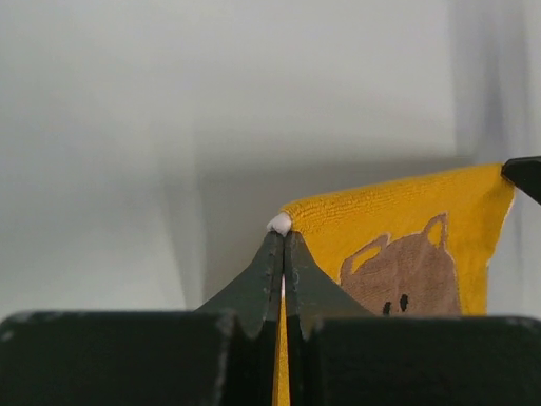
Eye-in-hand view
| depth of the surface at (439, 131) (mm) | 298 |
| lens-to-surface at (7, 104) distance (mm) | 144 |
| distant one of the surface at (157, 154), the surface at (387, 14) | surface at (387, 14) |
| the surface at (27, 3) depth value (mm) | 146 |
| camera depth of the surface at (536, 264) (mm) | 410 |
| depth at the surface at (78, 85) (mm) | 156 |
| est. distance the surface at (439, 131) to the surface at (27, 3) (mm) | 260 |
